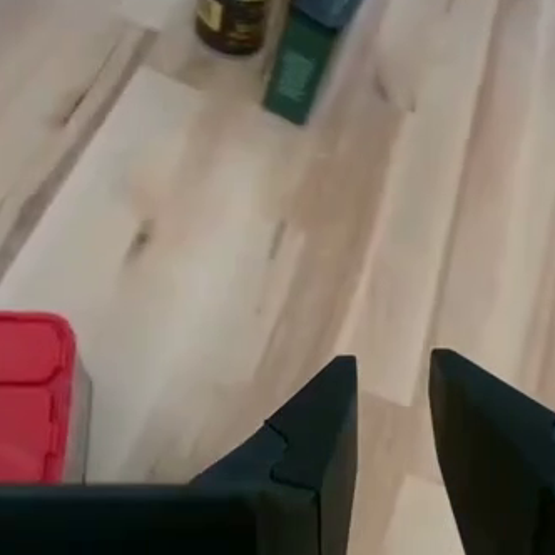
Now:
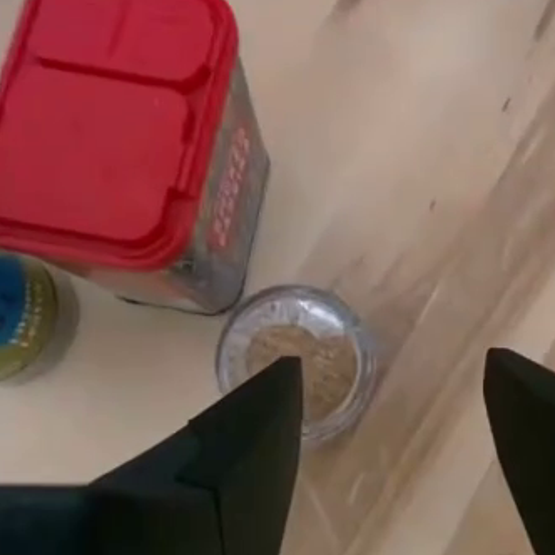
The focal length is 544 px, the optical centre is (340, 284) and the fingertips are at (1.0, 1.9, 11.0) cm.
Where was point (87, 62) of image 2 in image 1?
out of view
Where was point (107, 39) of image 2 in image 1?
out of view
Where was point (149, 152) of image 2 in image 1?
[24, 433]
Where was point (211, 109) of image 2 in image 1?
[65, 394]
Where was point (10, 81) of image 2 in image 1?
out of view
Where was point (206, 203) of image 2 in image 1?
[67, 452]
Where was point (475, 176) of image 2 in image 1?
[244, 364]
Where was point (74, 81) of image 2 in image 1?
out of view
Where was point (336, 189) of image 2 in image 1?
[147, 392]
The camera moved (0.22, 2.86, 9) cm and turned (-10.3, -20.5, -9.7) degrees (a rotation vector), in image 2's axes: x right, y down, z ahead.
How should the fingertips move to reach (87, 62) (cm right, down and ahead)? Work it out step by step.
Same point in image 1: out of view, so can't triangulate
Depth ≈ 11.3 cm
Right of the camera = (x − centre x) × depth ÷ focal length = (87 − 340) × 11.3 ÷ 544 = -5.3 cm
Down from the camera = (y − centre y) × depth ÷ focal length = (62 − 284) × 11.3 ÷ 544 = -4.6 cm
Offset = (right, down, depth) − fingertips = (-5.3, -4.6, 11.3) − (1.0, 1.9, 11.0) = (-6.3, -6.5, 0.3) cm
Between the fingers? no
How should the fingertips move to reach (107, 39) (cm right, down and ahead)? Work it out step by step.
Same point in image 1: out of view, so can't triangulate
Depth ≈ 11.4 cm
Right of the camera = (x − centre x) × depth ÷ focal length = (107 − 340) × 11.4 ÷ 544 = -4.9 cm
Down from the camera = (y − centre y) × depth ÷ focal length = (39 − 284) × 11.4 ÷ 544 = -5.1 cm
Offset = (right, down, depth) − fingertips = (-4.9, -5.1, 11.4) − (1.0, 1.9, 11.0) = (-5.9, -7.0, 0.4) cm
Between the fingers? no
